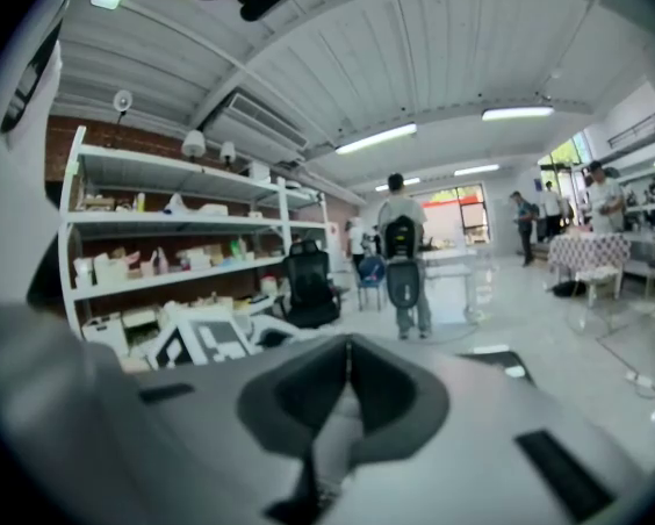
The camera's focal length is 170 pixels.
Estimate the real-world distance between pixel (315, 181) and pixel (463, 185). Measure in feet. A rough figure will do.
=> 16 feet
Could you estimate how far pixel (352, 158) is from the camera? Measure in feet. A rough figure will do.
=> 11 feet
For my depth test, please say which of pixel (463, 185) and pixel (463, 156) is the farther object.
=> Pixel (463, 185)
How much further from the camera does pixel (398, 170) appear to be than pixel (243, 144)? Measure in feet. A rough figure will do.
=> 6 feet
